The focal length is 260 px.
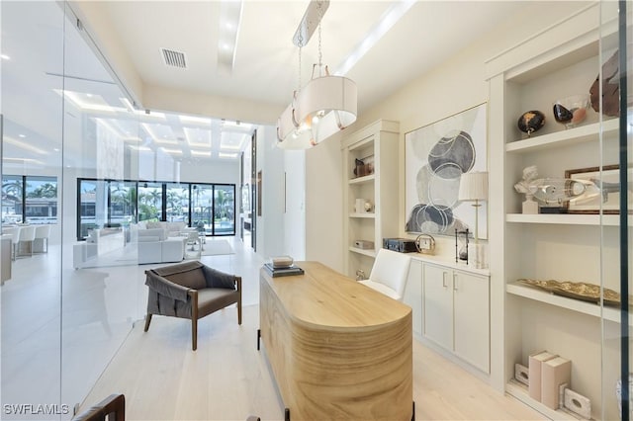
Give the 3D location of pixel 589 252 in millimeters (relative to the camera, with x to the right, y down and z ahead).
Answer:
(1862, 286, 1800)

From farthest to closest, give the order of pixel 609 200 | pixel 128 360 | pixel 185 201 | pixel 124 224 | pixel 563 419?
pixel 185 201
pixel 124 224
pixel 128 360
pixel 563 419
pixel 609 200

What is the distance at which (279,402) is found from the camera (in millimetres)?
1957

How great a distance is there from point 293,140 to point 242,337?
7.28 ft

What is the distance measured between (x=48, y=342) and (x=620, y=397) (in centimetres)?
282

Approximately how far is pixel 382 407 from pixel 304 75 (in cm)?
326

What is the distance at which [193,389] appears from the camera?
2.07 metres

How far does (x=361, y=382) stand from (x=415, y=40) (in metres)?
2.83

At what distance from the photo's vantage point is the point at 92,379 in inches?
83.3

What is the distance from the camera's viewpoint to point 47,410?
60.8 inches

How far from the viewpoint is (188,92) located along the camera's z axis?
11.8 feet

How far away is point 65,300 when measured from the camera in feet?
5.89

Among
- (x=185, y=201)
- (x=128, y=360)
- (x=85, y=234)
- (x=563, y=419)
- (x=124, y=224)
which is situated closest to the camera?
(x=563, y=419)

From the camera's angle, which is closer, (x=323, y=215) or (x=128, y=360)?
(x=128, y=360)

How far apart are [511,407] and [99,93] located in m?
4.13

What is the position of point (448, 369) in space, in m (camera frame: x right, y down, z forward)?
(1.19, 1.43, 2.38)

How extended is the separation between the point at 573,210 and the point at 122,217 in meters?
4.06

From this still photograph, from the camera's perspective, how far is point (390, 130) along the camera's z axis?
3.45 meters

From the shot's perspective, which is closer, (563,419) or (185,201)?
(563,419)

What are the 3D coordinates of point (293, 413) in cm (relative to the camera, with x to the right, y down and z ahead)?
(-13, 115, 150)

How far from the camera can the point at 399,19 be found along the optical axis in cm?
223

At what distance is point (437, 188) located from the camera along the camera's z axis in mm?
2918

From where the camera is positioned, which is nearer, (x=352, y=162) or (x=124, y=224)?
(x=124, y=224)
